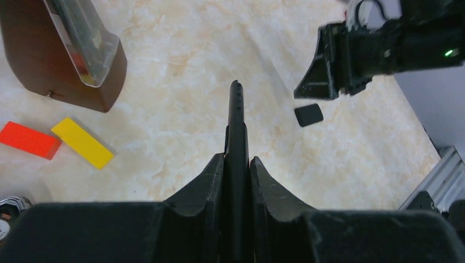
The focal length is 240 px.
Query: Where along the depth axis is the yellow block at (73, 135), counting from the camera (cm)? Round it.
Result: 29
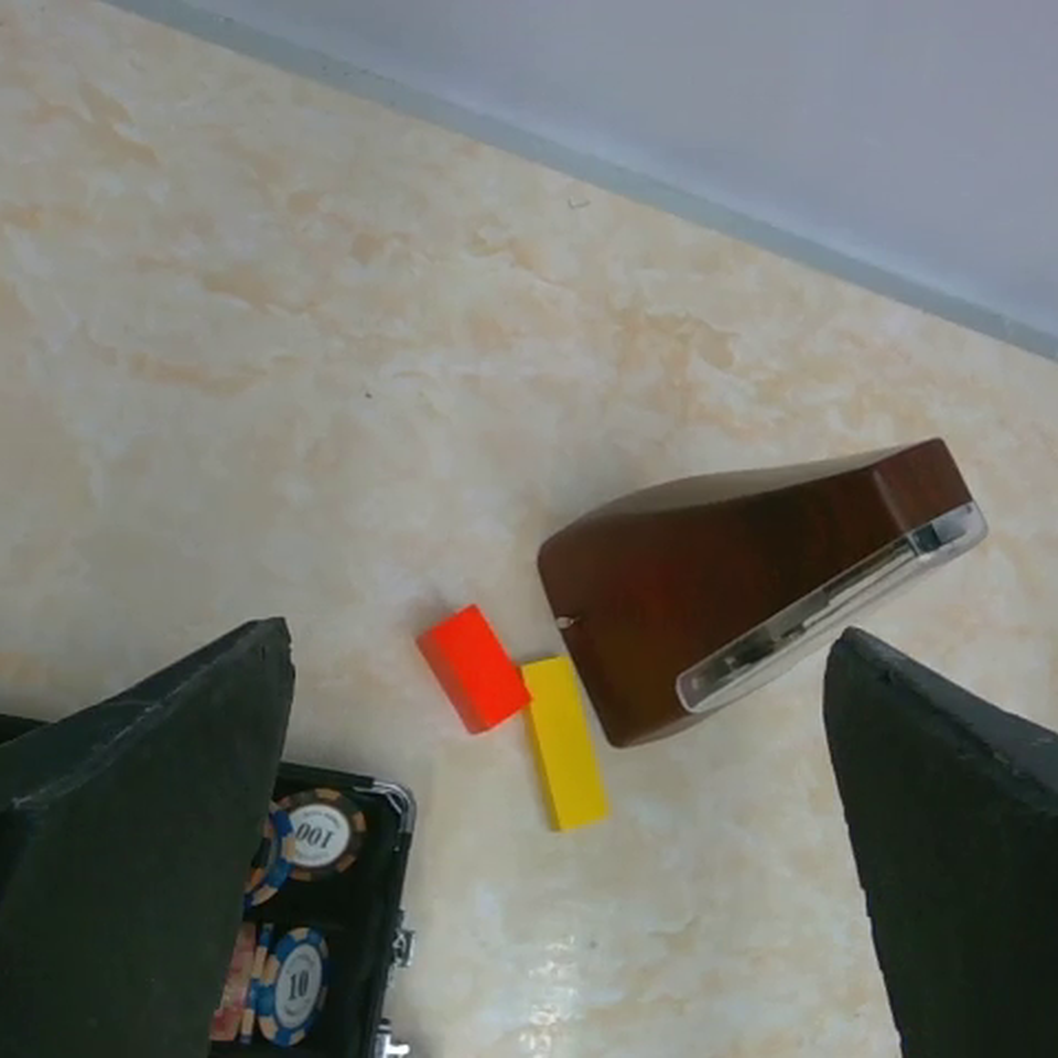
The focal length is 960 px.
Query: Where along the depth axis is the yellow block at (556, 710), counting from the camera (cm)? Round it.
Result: 43
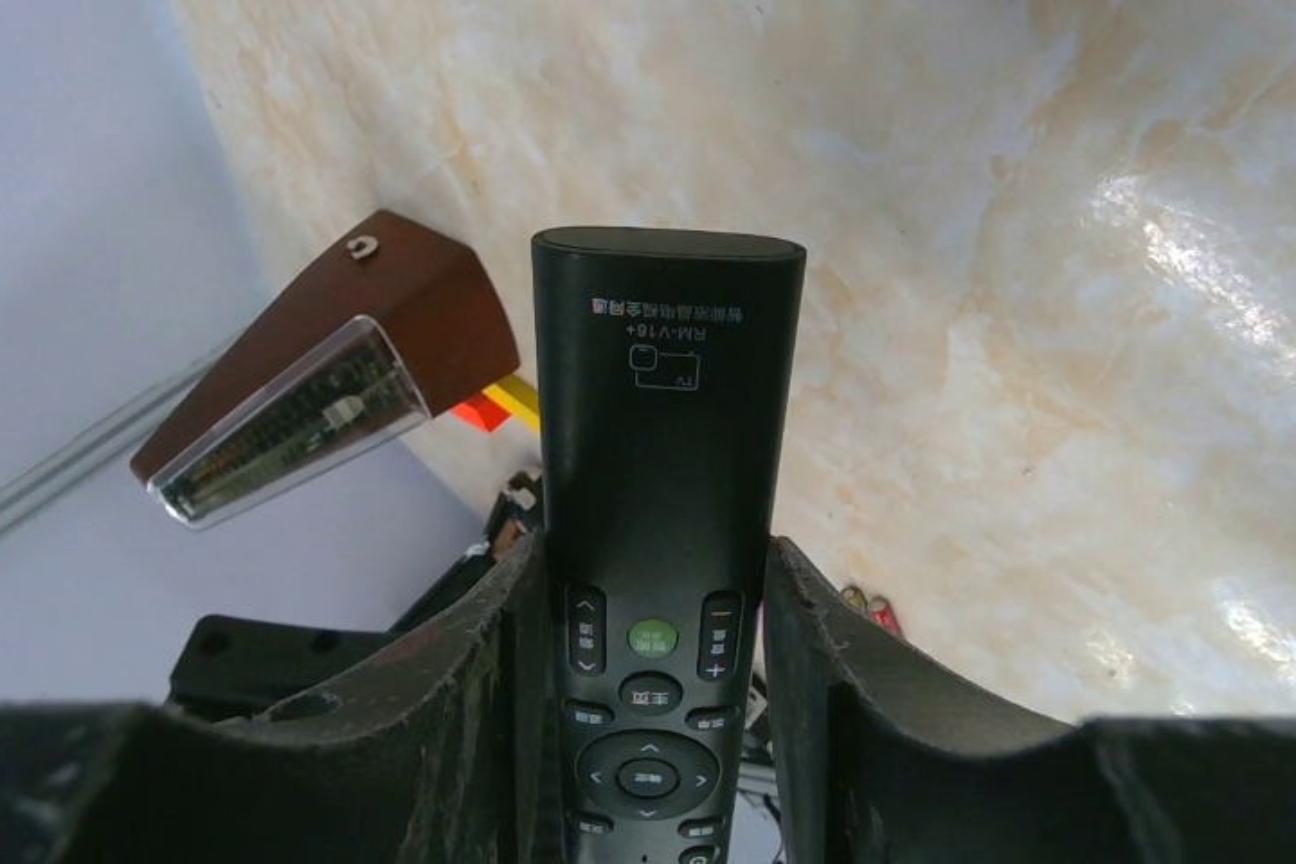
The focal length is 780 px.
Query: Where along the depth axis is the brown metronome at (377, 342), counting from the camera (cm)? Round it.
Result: 42
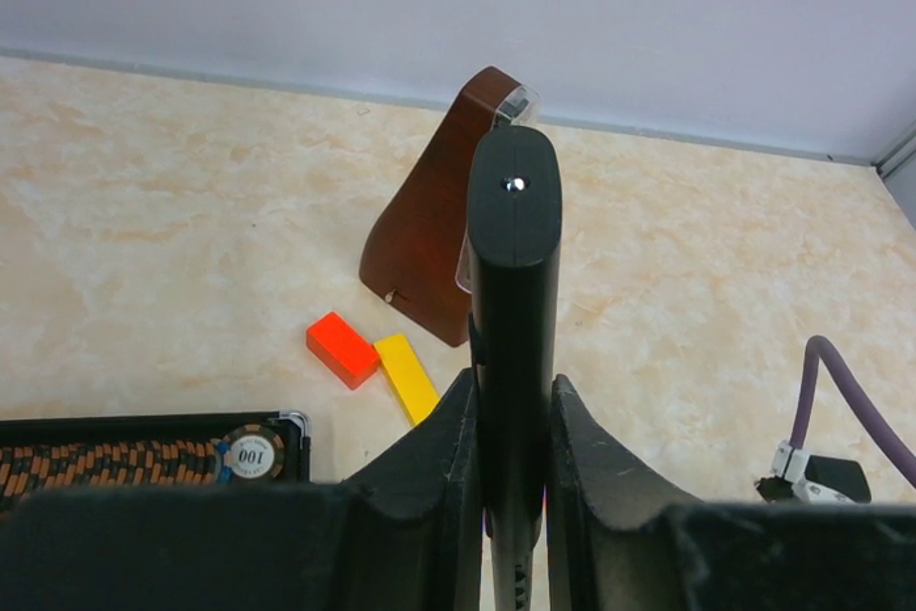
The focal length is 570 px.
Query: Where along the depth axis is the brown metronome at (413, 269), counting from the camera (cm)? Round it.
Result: 42
